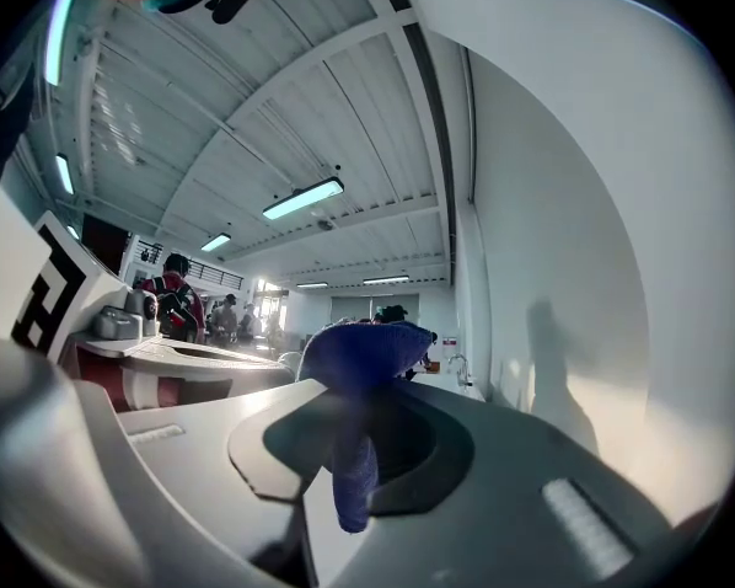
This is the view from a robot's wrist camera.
The distance between the lens and the surface at [422, 249] is 12 feet.
The surface at [497, 359] lies at roughly 4 feet from the camera.
The estimated depth of the surface at [479, 175] from the camera is 4 feet.
